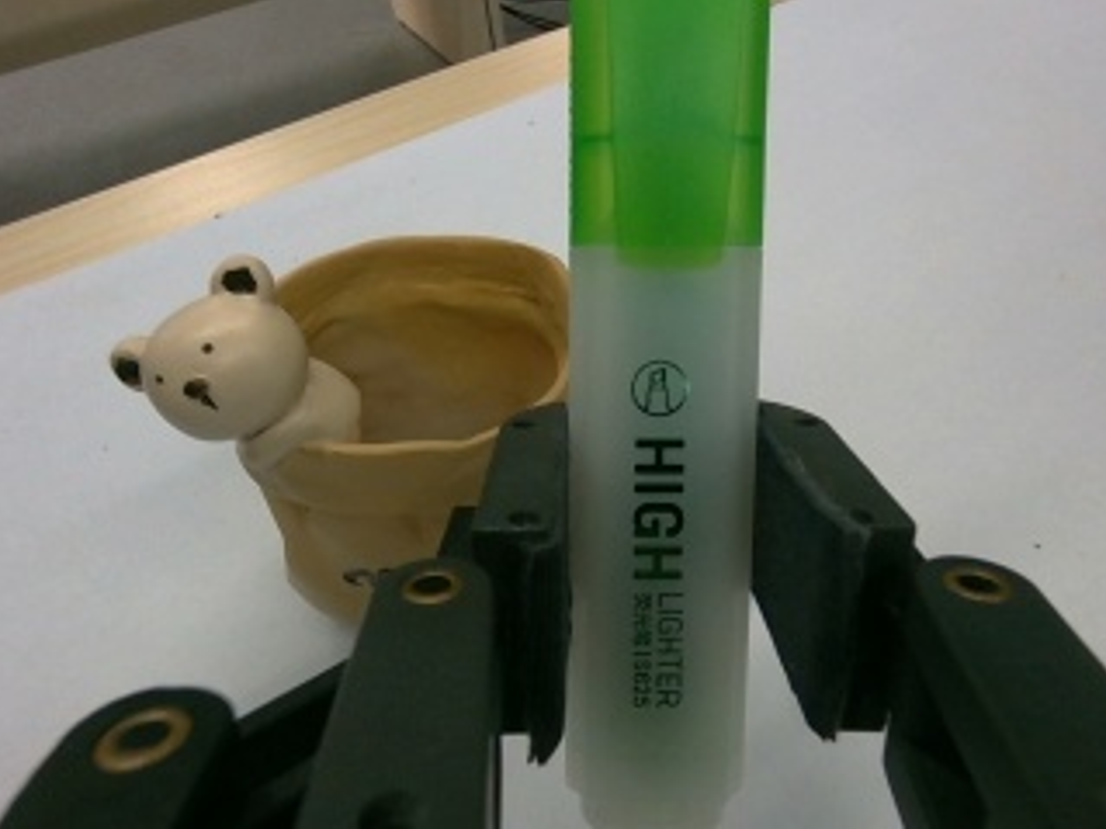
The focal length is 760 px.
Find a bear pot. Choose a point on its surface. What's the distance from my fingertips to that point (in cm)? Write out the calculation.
Where the fingertips would meet: at (660, 463), depth ≈ 11.4 cm
Bear pot: at (414, 404), depth ≈ 20.6 cm
Ahead = object depth − fingertip depth = 20.6 − 11.4 = 9.2 cm
Right of the fingertips ≈ -5.9 cm
Down from the fingertips ≈ -1.0 cm
Distance = √(ahead² + right² + down²) = √(9.2² + (-5.9)² + (-1.0)²) = 11.0 cm
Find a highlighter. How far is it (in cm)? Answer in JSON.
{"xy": [663, 345], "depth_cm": 8.3}
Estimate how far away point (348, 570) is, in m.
0.17
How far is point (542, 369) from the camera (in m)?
0.19
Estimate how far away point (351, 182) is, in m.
0.34
